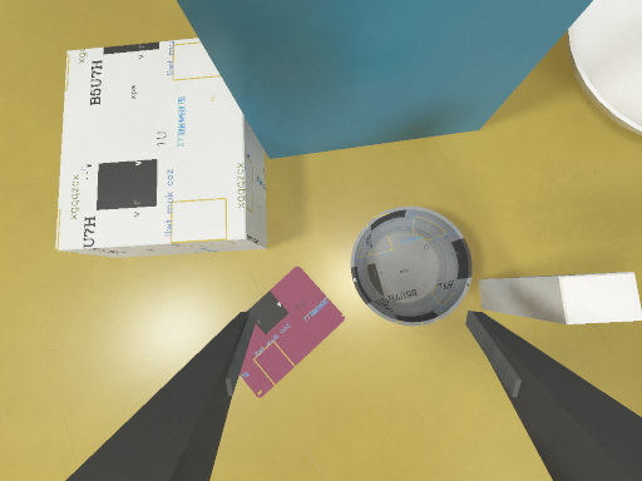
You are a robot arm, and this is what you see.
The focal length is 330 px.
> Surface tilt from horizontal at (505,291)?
Roughly 90°
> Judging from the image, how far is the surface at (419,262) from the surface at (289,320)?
Roughly 0.11 metres
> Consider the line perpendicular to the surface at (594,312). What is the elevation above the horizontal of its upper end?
Roughly 90°
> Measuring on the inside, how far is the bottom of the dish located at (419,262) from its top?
Roughly 0.03 metres
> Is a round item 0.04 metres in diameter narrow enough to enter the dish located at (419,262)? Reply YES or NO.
YES
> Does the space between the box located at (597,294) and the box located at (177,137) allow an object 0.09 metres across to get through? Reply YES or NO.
YES
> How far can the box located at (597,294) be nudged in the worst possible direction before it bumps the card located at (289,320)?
Roughly 0.10 metres
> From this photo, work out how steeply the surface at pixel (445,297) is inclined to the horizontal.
Roughly 70°
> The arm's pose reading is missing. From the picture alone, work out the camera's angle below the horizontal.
Roughly 81°
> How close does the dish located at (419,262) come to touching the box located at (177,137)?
Roughly 0.06 metres
